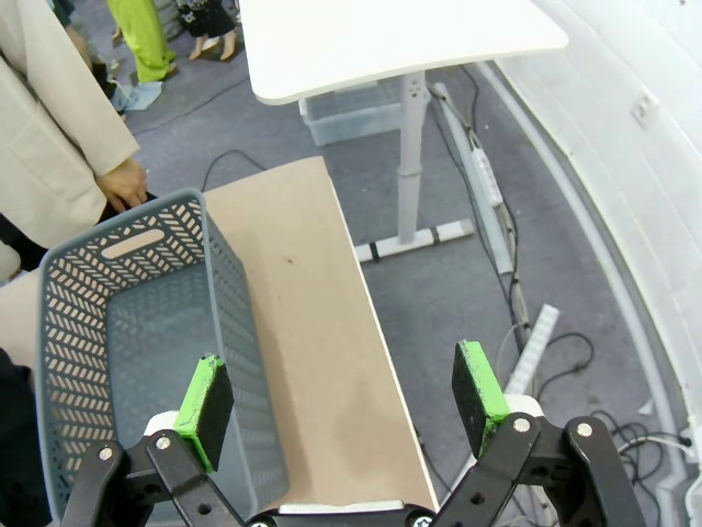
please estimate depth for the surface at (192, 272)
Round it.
0.5 m.
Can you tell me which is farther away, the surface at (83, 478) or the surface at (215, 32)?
The surface at (215, 32).
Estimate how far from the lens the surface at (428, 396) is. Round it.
1.2 m.
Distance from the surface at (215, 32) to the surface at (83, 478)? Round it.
2.5 m.
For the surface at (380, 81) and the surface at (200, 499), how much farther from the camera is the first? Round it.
1.6 m.
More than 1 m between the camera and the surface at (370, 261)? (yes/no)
Yes.
